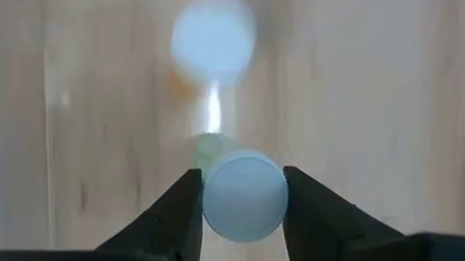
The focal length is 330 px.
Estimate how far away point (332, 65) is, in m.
0.180
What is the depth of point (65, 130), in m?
0.161
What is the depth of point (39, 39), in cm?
16.0
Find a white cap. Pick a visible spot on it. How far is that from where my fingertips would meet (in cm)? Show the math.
Where the fingertips would meet: at (225, 180), depth ~ 10.9 cm
White cap: at (245, 188), depth ~ 9.3 cm
Forward = object depth - fingertip depth = 9.3 - 10.9 = -1.6 cm
Right of the fingertips ~ 0.4 cm
Down from the fingertips ~ -0.1 cm
Distance = sqrt(forward**2 + right**2 + down**2) = sqrt((-1.6)**2 + 0.4**2 + (-0.1)**2) = 1.7 cm
